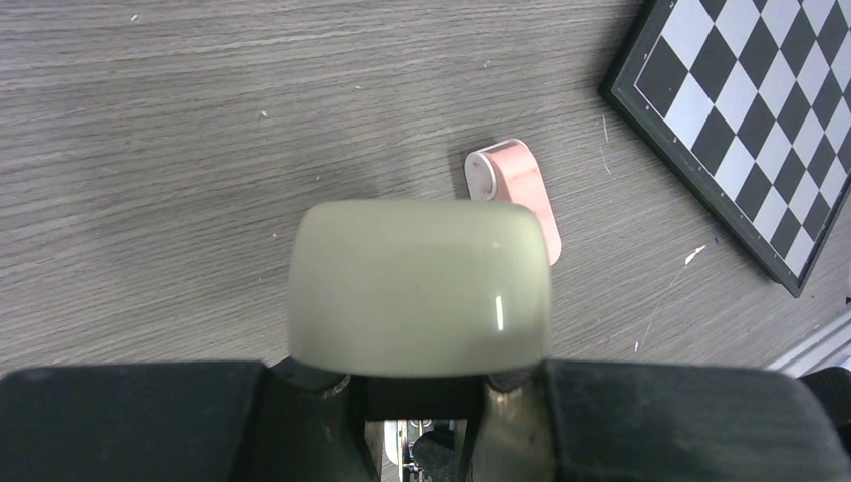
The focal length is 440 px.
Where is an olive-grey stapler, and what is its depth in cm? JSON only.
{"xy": [418, 286], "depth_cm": 8.3}
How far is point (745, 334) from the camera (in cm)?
40.7
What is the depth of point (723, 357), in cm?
39.8
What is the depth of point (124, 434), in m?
0.031
